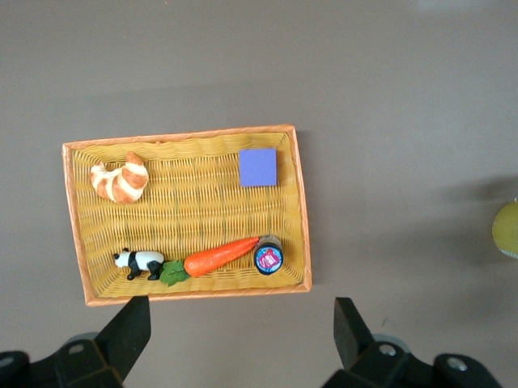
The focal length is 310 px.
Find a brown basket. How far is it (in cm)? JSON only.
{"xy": [193, 208], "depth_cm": 58.2}
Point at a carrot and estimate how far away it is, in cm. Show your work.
Pixel: (200, 263)
Opposite edges: (184, 268), (255, 245)
Size in pixels = √((255 - 184)² + (268 - 245)²) = 75 px
Actual size ≈ 13.1 cm
Depth = focal length · actual size / size in pixels = 310 · 13.1 / 75 = 54.1 cm
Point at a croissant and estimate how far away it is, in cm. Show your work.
Pixel: (121, 185)
Opposite edges: (95, 189), (146, 171)
Size in pixels = √((146 - 95)² + (189 - 171)²) = 54 px
Actual size ≈ 9.4 cm
Depth = focal length · actual size / size in pixels = 310 · 9.4 / 54 = 54.0 cm
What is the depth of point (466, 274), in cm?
59.2
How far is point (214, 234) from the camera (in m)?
0.584
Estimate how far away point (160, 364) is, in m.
0.610
